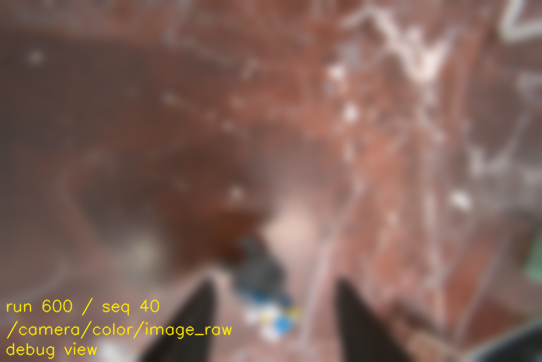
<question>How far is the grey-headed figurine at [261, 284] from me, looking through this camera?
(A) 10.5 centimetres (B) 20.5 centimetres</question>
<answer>(A)</answer>
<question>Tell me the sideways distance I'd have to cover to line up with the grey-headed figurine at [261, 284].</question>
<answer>left 0.6 centimetres</answer>
